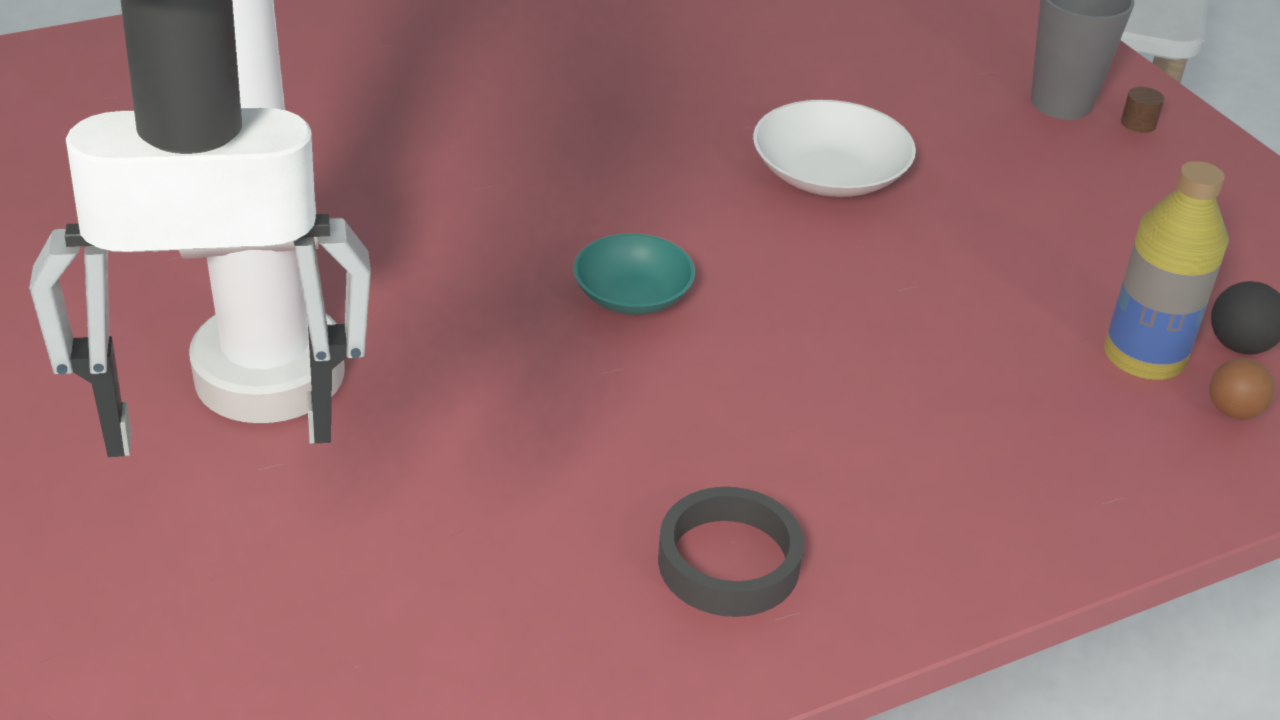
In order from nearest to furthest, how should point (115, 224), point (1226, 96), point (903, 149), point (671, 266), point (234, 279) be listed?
point (115, 224), point (234, 279), point (671, 266), point (903, 149), point (1226, 96)

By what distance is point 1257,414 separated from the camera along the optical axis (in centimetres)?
118.6

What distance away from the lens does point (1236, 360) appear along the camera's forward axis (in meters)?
1.190

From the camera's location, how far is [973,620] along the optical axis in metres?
1.044

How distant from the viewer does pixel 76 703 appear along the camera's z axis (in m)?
0.963

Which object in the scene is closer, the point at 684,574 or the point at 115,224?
the point at 115,224

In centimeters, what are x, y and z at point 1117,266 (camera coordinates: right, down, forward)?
(39.6, -7.7, 134.7)

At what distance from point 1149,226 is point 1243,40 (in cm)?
243.4

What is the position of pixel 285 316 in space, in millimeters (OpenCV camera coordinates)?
(-246, -30, 1129)

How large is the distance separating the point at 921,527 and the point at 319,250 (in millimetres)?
537

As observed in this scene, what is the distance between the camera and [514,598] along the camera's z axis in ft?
3.415

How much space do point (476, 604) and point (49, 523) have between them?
29.2 cm

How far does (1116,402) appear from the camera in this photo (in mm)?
1214

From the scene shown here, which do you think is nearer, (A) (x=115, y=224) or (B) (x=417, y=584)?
(A) (x=115, y=224)

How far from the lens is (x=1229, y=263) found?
1.357 metres

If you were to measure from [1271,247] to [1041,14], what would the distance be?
0.295m

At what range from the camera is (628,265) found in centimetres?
130.7
